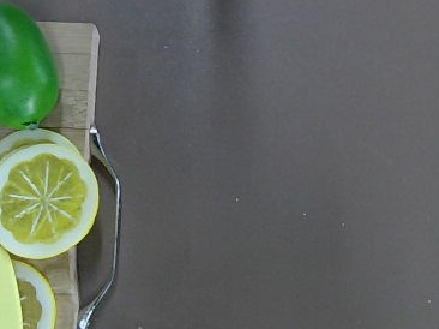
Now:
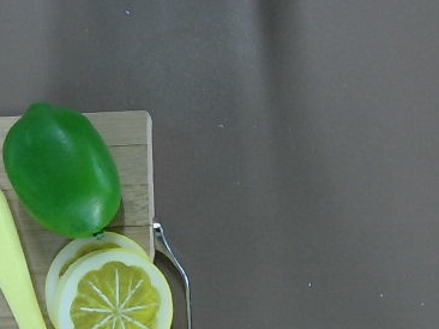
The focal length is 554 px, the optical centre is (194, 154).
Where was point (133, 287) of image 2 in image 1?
[62, 179]
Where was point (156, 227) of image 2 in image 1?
[93, 132]
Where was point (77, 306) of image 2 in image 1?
[6, 193]
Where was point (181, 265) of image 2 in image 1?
[114, 170]
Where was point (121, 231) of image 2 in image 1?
[58, 131]
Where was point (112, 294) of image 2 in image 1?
[41, 184]
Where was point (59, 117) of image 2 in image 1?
[2, 8]
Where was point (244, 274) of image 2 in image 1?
[175, 185]
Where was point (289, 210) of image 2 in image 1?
[224, 130]
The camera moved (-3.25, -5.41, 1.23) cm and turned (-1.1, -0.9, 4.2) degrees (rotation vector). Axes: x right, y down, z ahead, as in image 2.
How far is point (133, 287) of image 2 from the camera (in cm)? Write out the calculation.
Same point in image 1: (62, 179)
Lens distortion: small
With the camera's turn undone = (62, 179) rotated by (1.1, 0.9, -4.2) degrees = (73, 178)
Shift in y = 178 - 287 = -109 px
Pixels from centre = 178 - 154 = 24 px
Depth = (focal length * move down - pixels from centre * move ahead) / shift = (554 * (-5.41) - 24 * 1.23) / (-109) = (-2997.14 - 29.52) / (-109) = -3026.66 / (-109) = 27.8 cm
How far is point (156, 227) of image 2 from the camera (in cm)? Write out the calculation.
Same point in image 1: (93, 132)
Lens distortion: small
With the camera's turn undone = (93, 132) rotated by (1.1, 0.9, -4.2) degrees = (100, 129)
Shift in y = 129 - 227 = -98 px
Pixels from centre = 129 - 154 = -25 px
Depth = (focal length * move down - pixels from centre * move ahead) / shift = (554 * (-5.41) - (-25) * 1.23) / (-98) = (-2997.14 - (-30.75)) / (-98) = -2966.39 / (-98) = 30.3 cm
